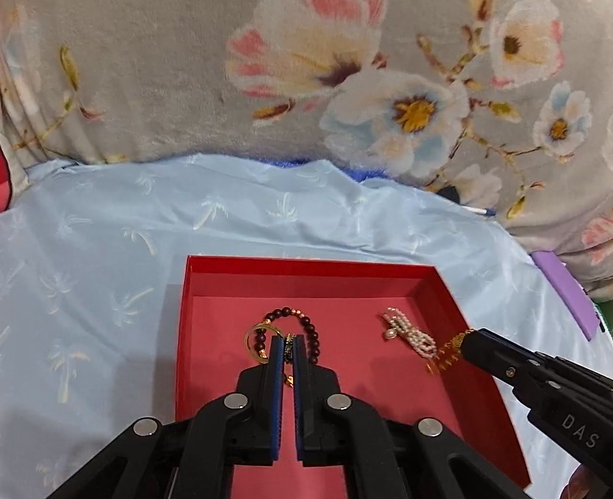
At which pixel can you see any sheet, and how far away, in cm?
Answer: (x=72, y=291), 20 cm
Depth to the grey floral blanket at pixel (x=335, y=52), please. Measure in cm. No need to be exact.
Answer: 30 cm
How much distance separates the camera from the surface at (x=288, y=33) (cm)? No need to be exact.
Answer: 28 cm
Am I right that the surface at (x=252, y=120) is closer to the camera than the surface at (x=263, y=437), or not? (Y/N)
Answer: N
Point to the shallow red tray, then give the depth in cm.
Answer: (x=311, y=265), 25 cm
